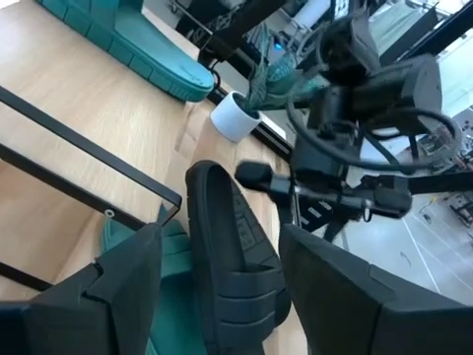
### What is the remaining forward travel for the fingers to reach the black slide at (241, 292), in cm?
17.6cm

### how much do i slide the jaws over and up or down so they're lined up on the teal slide at (109, 21)
Report lengths in cm.
left by 9.9cm and up by 9.9cm

### You're trying to reach the black slide at (241, 292). Move left or right?
right

### How far is the teal slide at (109, 21) beyond where the jaws currently end, along the gripper axis, in cm?
27.7cm

